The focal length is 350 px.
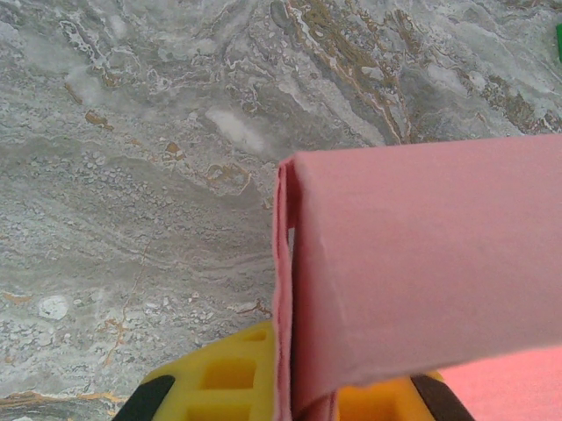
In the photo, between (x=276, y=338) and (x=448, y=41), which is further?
(x=448, y=41)

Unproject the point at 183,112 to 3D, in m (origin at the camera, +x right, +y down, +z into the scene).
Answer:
(-0.050, -0.048, 0.167)

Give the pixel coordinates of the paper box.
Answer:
(421,263)

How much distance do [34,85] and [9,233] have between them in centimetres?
6.3

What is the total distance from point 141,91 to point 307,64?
3.59 inches

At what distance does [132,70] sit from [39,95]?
39 millimetres

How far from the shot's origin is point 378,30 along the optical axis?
0.216 metres

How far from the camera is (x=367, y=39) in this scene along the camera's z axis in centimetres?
21.2

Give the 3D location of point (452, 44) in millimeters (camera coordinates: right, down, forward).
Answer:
(118, -118, 241)

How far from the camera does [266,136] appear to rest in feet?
0.602

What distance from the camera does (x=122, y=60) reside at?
0.157 meters

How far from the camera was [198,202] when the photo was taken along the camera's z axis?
16.9cm

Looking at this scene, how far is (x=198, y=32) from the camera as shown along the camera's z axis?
0.563 feet

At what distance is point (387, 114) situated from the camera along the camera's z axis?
0.709 feet

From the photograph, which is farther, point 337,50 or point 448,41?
point 448,41

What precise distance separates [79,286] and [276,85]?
0.137 m

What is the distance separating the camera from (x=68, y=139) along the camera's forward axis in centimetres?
14.8

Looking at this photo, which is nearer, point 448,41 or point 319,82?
point 319,82
